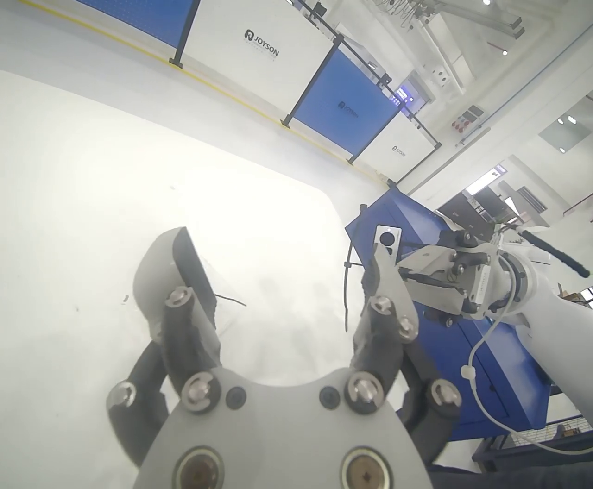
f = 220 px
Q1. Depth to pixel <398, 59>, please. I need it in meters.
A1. 3.65 m or so.

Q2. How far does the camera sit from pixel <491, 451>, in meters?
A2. The camera is 1.26 m from pixel <491, 451>.

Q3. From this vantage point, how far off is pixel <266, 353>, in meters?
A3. It's about 0.30 m away.

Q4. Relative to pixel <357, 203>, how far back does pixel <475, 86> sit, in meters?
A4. Roughly 0.65 m farther from the camera.

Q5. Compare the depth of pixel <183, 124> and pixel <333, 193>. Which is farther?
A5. My answer is pixel <333, 193>.

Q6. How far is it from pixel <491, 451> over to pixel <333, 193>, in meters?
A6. It comes to 2.59 m.

